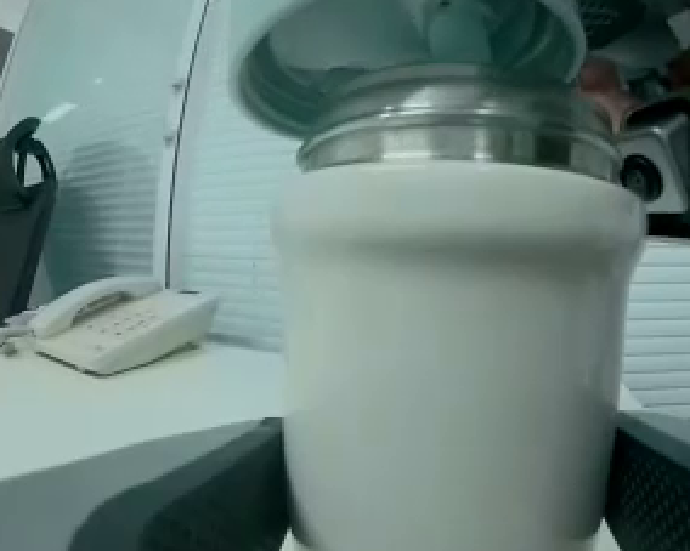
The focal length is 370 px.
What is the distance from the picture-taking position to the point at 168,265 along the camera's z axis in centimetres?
60.9

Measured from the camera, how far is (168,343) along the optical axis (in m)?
0.451

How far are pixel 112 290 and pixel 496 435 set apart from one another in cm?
55.4

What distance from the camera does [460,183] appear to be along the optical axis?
4.6 centimetres

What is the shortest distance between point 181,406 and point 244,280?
0.275m

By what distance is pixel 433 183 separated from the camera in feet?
0.156

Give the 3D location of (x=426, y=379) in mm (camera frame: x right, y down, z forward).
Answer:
(11, 15, 52)

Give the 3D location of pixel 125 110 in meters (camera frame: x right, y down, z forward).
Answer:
(-0.461, -0.319, 0.689)

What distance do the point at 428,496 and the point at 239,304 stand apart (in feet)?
1.828

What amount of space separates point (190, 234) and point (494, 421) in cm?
63.5

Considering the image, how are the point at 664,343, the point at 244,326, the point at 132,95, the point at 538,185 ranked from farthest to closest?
the point at 132,95
the point at 244,326
the point at 664,343
the point at 538,185

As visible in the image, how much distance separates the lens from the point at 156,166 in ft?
2.100

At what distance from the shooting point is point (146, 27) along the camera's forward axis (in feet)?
2.197

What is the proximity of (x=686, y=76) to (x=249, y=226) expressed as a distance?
0.556 m

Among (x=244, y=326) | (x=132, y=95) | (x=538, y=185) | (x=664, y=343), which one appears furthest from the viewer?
(x=132, y=95)

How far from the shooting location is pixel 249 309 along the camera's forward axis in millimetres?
576

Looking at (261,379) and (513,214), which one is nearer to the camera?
(513,214)

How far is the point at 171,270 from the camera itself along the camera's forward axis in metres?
0.610

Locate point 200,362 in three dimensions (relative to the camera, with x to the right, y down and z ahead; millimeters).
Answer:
(-176, 105, 448)

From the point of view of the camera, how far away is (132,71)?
26.88 inches

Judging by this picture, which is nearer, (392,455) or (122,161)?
(392,455)

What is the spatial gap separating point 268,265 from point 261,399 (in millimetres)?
247

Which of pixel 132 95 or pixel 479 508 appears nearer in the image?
pixel 479 508
